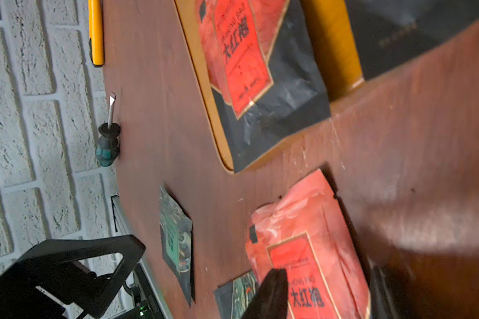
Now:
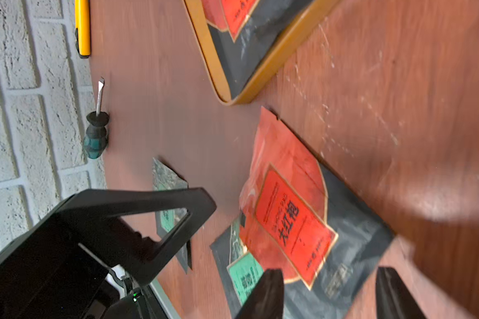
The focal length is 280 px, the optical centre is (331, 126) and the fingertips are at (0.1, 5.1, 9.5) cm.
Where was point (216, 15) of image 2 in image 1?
[221, 83]
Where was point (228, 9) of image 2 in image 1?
[231, 85]
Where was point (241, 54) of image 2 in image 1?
[245, 134]
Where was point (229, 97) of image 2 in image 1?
[232, 166]
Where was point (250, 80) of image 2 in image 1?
[253, 160]
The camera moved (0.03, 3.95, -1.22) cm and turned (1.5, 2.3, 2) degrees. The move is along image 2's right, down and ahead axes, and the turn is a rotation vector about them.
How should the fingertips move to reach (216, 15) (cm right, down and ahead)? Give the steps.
In image 1: (221, 83)
Lens distortion: small
Corrected for the turn = (221, 83) rotated by (-1.5, -2.3, -2) degrees = (207, 94)
Disparity in y = 94 - 15 = 79 px
Pixels from centre = 94 - 126 = -32 px
Depth = (focal length * move down - pixels from centre * move ahead) / disparity = (280 * 3.95 - (-32) * (-1.22)) / 79 = (1106 - 39.04) / 79 = 1066.96 / 79 = 13.5 cm
Right of the camera: about -5.5 cm
Down from the camera: about -5.0 cm
From the fingertips = (right, down, depth) - fingertips = (-5.5, -5.0, 13.5) - (0.1, 5.1, 9.5) = (-5.6, -10.1, 4.0) cm
Between the fingers? no
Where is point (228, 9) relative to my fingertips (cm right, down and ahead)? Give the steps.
In image 1: (231, 85)
Lens distortion: small
Corrected for the turn = (231, 85) rotated by (-1.5, -2.3, -2) degrees = (217, 96)
Disparity in y = 96 - 9 = 87 px
Pixels from centre = 96 - 126 = -30 px
Depth = (focal length * move down - pixels from centre * move ahead) / disparity = (280 * 3.95 - (-30) * (-1.22)) / 87 = (1106 - 36.6) / 87 = 1069.4 / 87 = 12.3 cm
Right of the camera: about -4.5 cm
Down from the camera: about -4.8 cm
From the fingertips = (right, down, depth) - fingertips = (-4.5, -4.8, 12.3) - (0.1, 5.1, 9.5) = (-4.6, -9.9, 2.8) cm
Between the fingers? no
